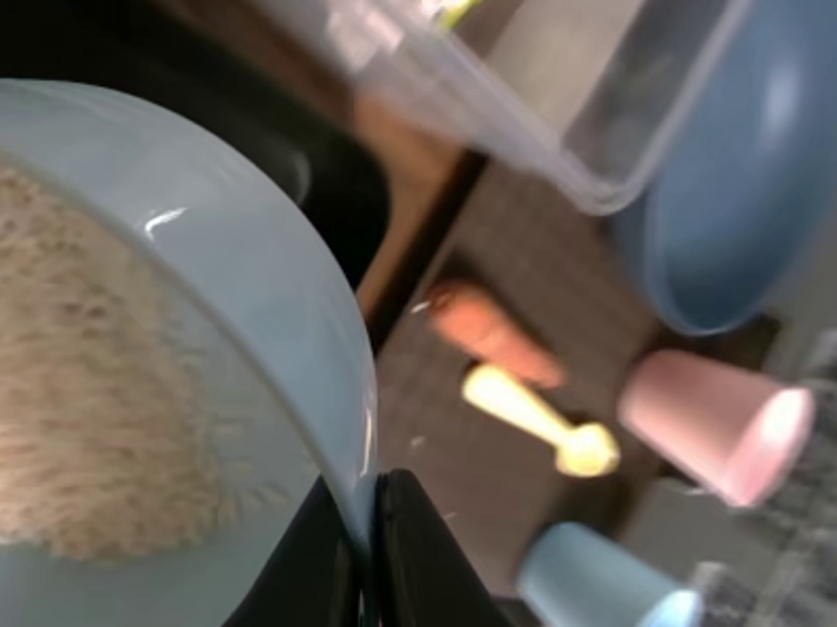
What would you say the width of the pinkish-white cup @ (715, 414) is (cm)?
6.9 cm

